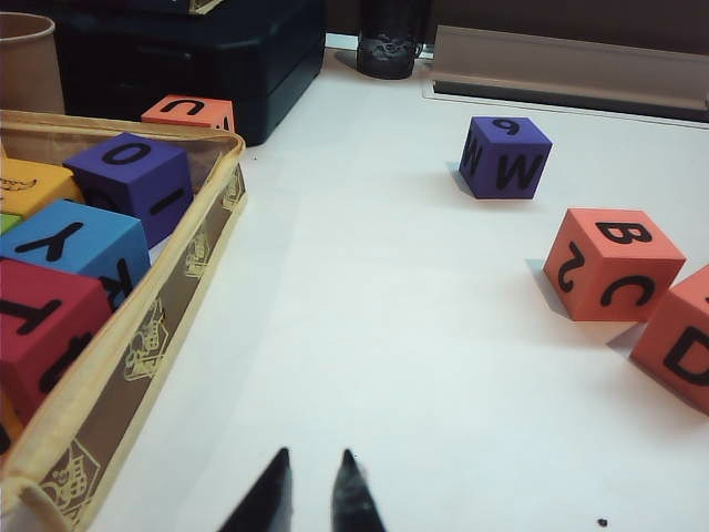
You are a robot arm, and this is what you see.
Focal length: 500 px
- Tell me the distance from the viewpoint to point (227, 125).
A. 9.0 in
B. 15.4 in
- B. 15.4 in
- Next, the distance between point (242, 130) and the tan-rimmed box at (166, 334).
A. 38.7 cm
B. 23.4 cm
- B. 23.4 cm
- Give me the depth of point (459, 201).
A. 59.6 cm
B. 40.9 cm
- B. 40.9 cm
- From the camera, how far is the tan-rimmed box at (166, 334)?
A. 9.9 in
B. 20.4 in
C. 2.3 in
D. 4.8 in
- A. 9.9 in
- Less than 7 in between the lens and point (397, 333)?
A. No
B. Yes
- A. No
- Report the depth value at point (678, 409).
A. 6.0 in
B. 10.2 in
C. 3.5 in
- B. 10.2 in
